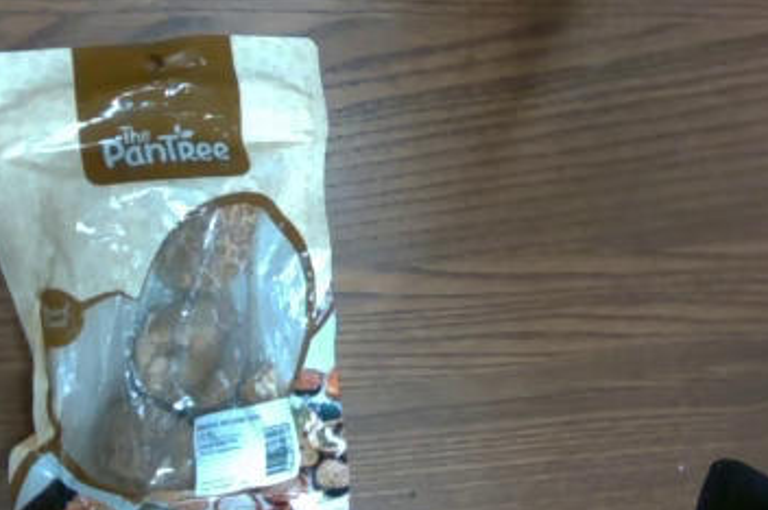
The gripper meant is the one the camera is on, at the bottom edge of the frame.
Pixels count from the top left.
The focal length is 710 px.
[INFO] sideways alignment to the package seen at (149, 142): Left: 7 cm
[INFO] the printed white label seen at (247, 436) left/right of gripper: Left
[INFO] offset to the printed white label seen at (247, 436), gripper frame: Left: 3 cm, down: 14 cm, forward: 18 cm
